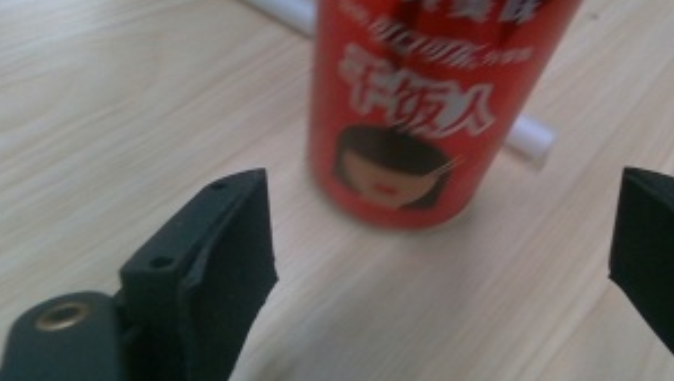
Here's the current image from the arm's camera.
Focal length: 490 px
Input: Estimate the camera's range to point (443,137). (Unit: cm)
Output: 11.3
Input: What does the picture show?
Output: A red can with a cartoon face stands on a light wood-grain surface between black gripper jaws, with a pale rod behind it.
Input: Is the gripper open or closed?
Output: It's open
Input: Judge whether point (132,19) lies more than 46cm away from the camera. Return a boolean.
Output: False
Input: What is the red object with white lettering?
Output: A drink can
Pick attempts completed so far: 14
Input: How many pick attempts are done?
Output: 14 pick attempts have been completed.
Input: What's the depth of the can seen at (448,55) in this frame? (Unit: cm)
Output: 9.5
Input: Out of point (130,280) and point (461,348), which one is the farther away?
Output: point (461,348)
